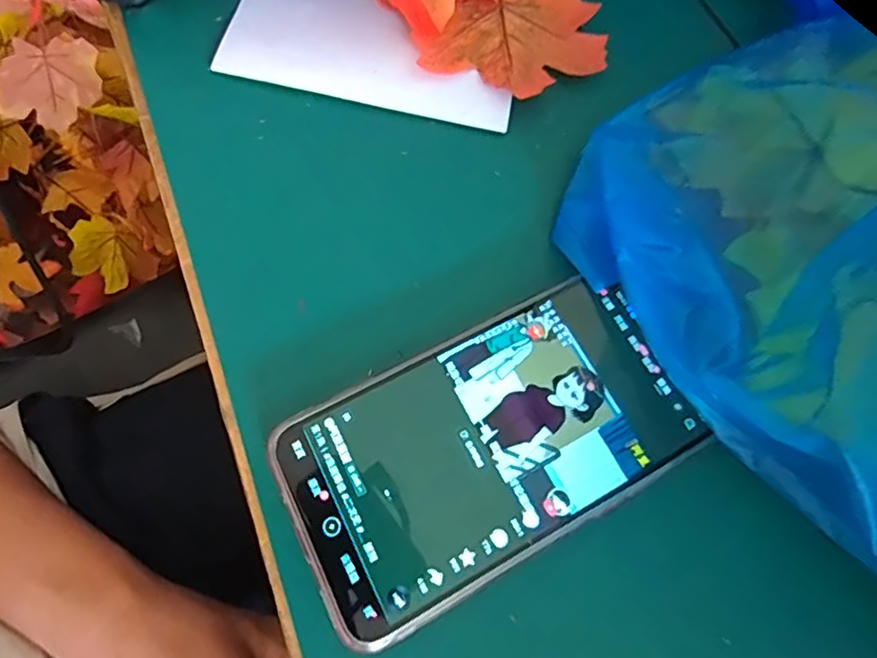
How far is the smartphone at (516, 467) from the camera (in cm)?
21.0
